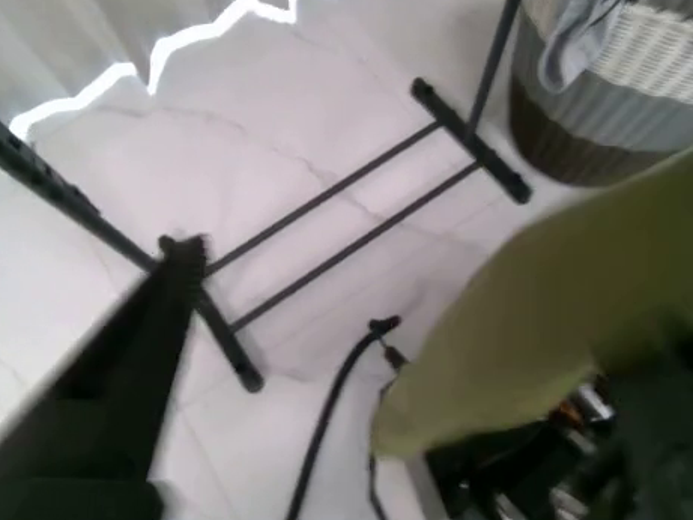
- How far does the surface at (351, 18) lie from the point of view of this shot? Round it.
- Looks like 133 cm.
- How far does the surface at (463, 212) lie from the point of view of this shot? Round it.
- Looks like 113 cm.
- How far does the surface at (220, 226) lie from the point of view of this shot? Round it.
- Looks like 113 cm.
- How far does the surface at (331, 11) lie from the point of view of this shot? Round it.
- Looks like 134 cm.
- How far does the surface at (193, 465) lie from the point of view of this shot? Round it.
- Looks like 95 cm.
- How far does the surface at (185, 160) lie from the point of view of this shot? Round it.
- Looks like 119 cm.
